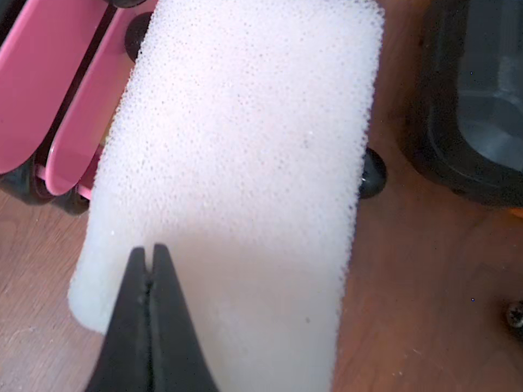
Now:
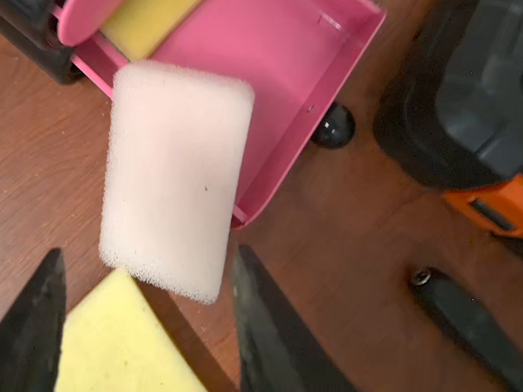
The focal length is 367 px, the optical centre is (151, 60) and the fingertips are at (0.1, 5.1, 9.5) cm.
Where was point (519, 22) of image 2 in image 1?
[520, 8]
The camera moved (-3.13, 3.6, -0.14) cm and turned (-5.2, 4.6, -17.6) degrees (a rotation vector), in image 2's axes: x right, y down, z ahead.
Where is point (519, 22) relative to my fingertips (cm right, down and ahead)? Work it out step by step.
Same point in image 1: (520, 8)
Lens distortion: small
Without the rotation = (520, 8) rotated by (5.2, -4.6, 17.6) degrees = (470, 82)
Shift in y = 82 - 22 = 60 px
Pixels from centre = 82 - 60 = 22 px
Depth = (focal length × move down - pixels from centre × move ahead) / shift = (367 × 3.6 - 22 × (-0.14)) / 60 = (1321.2 - (-3.08)) / 60 = 1324.28 / 60 = 22.1 cm
Right of the camera ≈ 22.3 cm
Down from the camera ≈ -2.1 cm
Offset = (right, down, depth) - fingertips = (22.3, -2.1, 22.1) - (0.1, 5.1, 9.5) = (22.2, -7.2, 12.6) cm
If I closed now, would that point be between the fingertips? no
